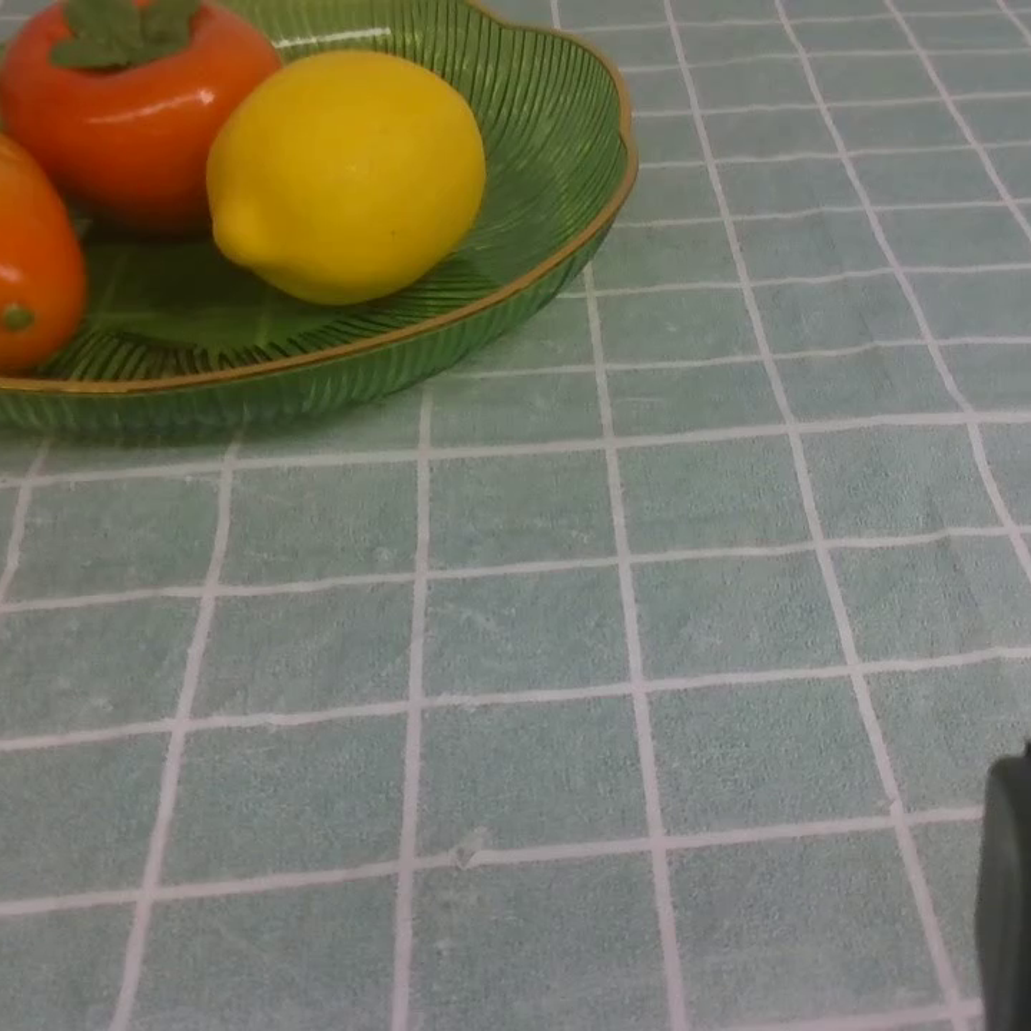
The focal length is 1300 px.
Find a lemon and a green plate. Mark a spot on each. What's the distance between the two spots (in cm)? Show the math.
Lemon: at (345, 155), depth ≈ 35.8 cm
Green plate: at (173, 348), depth ≈ 37.7 cm
Gap across the image ≈ 7.4 cm
Depth gap = 37.7 − 35.8 = 1.9 cm
Distance = √(gap across the image² + depth gap²) = √(7.4² + 1.9²) = 7.6 cm
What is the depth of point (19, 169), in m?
0.35
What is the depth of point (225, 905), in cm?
24.3
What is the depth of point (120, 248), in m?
0.42
